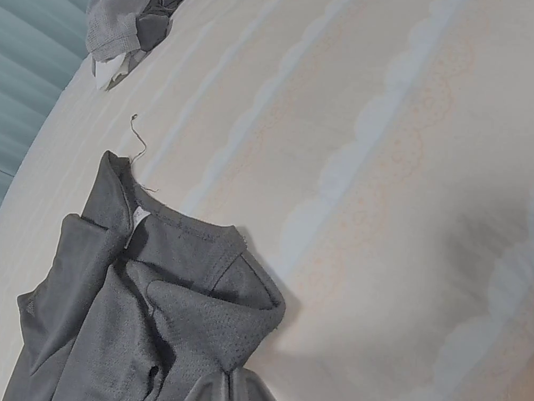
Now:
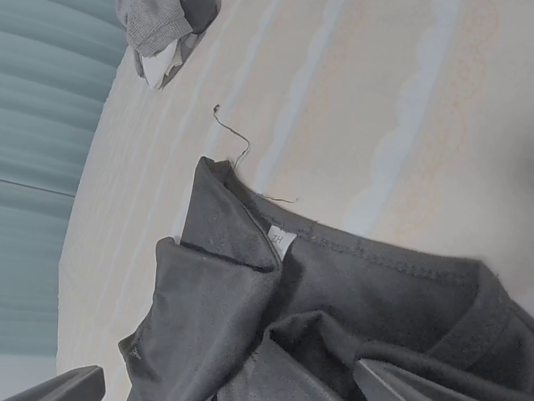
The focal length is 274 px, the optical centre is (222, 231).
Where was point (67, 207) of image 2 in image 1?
[4, 186]
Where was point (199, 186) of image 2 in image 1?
[100, 173]
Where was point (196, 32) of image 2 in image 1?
[144, 49]
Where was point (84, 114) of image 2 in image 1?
[40, 97]
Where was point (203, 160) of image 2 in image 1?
[107, 153]
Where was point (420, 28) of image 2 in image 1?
[266, 76]
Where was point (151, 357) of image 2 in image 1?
[42, 312]
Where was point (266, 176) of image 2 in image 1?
[148, 172]
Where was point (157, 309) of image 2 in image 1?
[54, 271]
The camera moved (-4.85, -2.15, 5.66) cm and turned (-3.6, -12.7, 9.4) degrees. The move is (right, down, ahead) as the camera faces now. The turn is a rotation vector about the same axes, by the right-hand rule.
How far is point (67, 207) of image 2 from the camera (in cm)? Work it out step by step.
Same point in image 1: (4, 186)
Lens distortion: too large to triangulate
Depth: about 155.2 cm
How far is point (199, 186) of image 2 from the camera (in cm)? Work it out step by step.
Same point in image 1: (100, 173)
Lens distortion: too large to triangulate
Depth: about 19.7 cm
